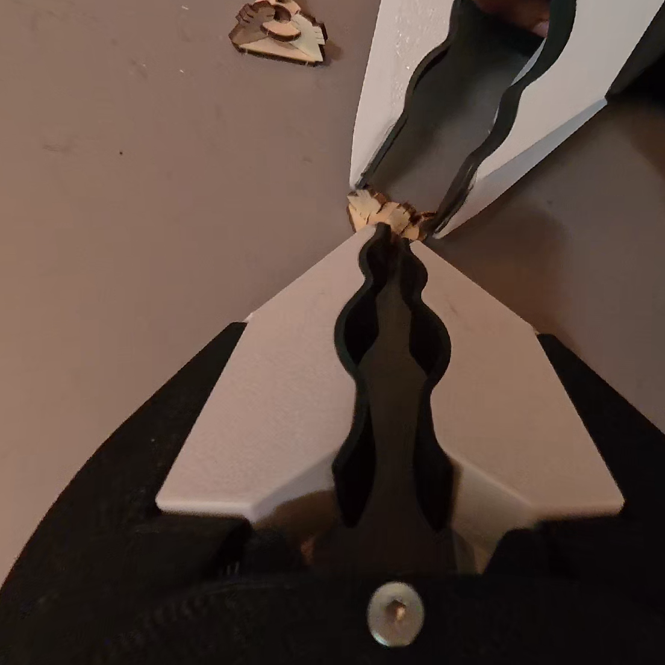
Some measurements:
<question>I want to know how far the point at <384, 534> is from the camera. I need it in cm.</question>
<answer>14.4cm</answer>
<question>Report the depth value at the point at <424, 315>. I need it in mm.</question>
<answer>103mm</answer>
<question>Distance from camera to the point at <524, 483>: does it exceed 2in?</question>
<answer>Yep</answer>
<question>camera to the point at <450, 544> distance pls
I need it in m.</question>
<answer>0.149m</answer>
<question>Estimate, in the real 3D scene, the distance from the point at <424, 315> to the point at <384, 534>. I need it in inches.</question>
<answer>2.9in</answer>
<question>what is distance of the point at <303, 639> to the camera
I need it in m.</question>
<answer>0.053m</answer>
